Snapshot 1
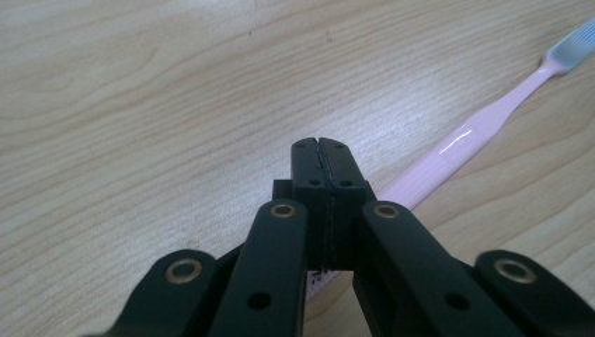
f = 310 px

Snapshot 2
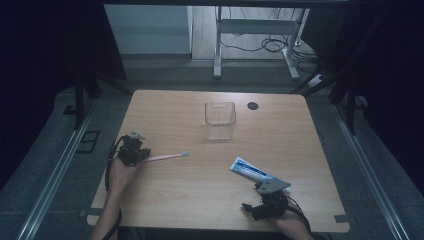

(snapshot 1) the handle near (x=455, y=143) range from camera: 5.0 inches.
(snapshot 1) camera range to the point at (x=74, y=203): 4.5 inches.
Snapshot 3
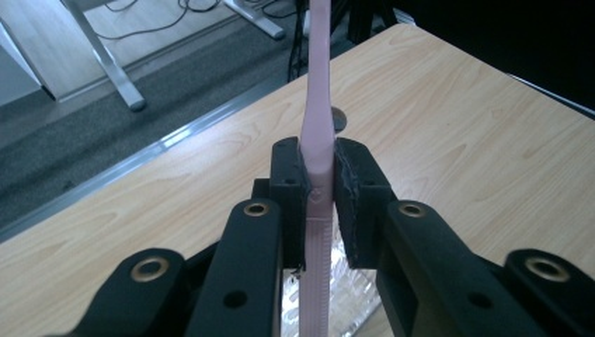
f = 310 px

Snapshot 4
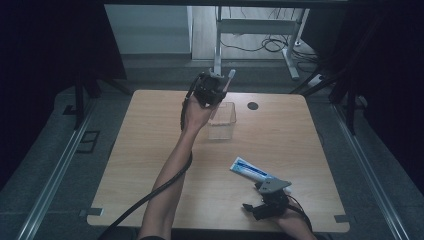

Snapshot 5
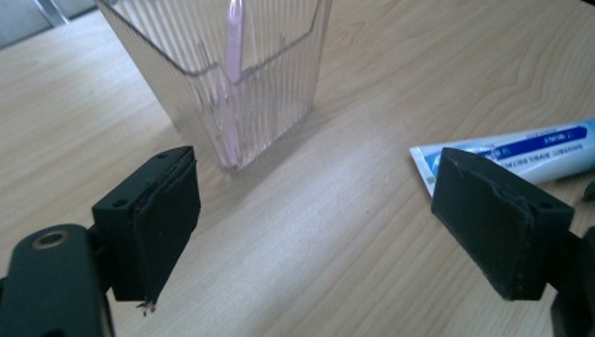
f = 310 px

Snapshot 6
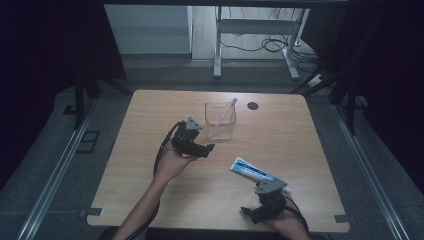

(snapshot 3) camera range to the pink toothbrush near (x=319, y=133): 3.7 inches.
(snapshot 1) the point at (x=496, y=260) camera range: 2.4 inches.
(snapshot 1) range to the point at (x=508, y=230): 4.6 inches.
